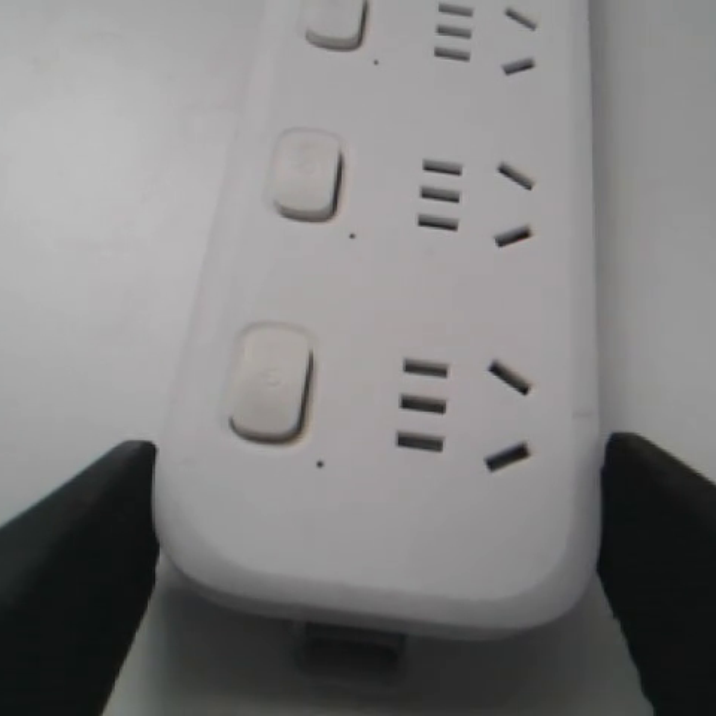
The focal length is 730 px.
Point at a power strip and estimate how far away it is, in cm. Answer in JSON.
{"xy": [379, 463], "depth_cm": 11.2}
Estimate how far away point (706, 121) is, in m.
0.190
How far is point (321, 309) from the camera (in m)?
0.122
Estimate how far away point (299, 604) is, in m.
0.104
